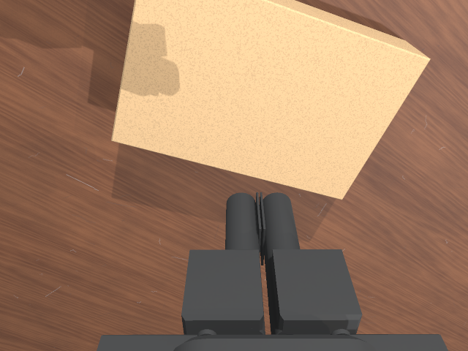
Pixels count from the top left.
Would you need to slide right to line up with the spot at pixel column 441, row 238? yes
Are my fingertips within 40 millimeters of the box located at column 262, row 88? no
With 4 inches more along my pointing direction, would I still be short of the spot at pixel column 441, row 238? yes
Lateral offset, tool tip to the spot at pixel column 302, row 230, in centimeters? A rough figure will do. right: 5 centimeters
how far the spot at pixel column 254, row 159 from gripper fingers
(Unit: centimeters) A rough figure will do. 9 centimeters
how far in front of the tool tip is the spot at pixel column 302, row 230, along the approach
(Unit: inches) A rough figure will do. 5 inches
